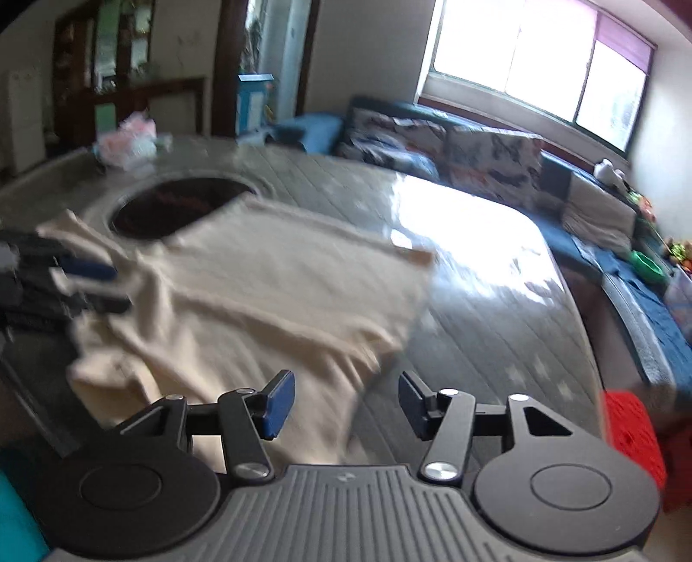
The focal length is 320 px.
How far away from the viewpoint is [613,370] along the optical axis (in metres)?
1.06

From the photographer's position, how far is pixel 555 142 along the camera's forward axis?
2068mm

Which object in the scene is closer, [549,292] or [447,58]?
[549,292]

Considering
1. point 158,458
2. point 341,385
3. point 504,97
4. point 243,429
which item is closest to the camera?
point 158,458

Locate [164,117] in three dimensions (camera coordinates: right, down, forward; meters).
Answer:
(-1.507, -1.523, 2.036)

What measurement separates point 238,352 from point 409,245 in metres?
0.27

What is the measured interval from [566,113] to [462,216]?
2.72 m

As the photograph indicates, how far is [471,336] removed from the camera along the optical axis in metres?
0.30

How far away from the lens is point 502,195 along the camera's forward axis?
1711 millimetres

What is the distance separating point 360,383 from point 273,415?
4.81 inches

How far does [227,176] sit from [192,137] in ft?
1.16

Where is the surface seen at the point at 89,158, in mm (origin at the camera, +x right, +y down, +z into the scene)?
(-667, -370, 574)

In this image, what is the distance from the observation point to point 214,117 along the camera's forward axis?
2211 mm

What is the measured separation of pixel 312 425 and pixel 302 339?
7.1cm

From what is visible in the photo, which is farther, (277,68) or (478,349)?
(277,68)

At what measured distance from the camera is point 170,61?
1869mm

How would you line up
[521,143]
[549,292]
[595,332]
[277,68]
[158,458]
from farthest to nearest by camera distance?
1. [277,68]
2. [521,143]
3. [595,332]
4. [549,292]
5. [158,458]

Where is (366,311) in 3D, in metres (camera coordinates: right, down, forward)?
(0.019, 0.010, 0.292)

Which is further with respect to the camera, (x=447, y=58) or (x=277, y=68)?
(x=277, y=68)

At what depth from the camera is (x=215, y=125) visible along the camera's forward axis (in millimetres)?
2259

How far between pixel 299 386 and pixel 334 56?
228.6 cm

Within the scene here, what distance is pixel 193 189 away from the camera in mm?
463

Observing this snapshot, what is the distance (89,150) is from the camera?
63.5 centimetres
